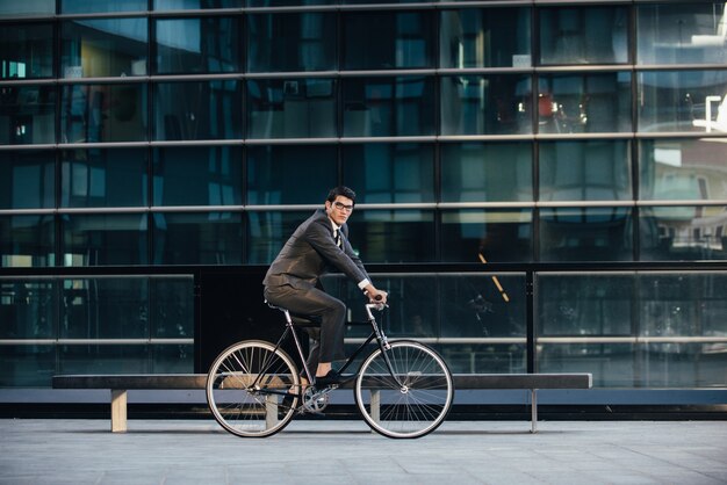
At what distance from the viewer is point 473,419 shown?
1435 cm

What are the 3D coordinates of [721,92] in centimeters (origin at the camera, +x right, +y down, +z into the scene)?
(410, -172, 1669)

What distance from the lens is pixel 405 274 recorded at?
16.6 meters

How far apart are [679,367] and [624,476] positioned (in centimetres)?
818

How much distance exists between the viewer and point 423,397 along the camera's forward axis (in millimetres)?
11172

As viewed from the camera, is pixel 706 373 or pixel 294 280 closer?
pixel 294 280

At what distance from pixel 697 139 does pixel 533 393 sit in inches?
221

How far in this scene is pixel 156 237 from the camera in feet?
56.8

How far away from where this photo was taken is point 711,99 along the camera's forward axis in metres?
16.7

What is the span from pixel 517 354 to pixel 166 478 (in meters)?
8.69

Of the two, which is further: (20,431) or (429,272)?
(429,272)

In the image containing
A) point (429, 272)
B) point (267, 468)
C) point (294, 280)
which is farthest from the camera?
point (429, 272)

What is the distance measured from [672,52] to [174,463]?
9431 millimetres

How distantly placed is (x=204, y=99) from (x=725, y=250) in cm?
629

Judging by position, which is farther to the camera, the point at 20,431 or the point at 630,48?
the point at 630,48

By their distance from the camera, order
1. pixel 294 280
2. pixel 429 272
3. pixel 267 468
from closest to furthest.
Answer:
pixel 267 468 → pixel 294 280 → pixel 429 272

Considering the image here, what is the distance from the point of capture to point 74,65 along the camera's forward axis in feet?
57.4

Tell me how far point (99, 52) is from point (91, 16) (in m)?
0.44

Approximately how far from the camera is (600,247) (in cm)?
1675

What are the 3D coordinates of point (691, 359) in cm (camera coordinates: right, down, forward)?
(373, 133, 1659)

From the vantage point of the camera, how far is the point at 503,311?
54.4ft

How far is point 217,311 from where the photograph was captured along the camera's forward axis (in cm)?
1605

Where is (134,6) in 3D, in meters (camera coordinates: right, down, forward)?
(-2.73, -2.82, 17.39)
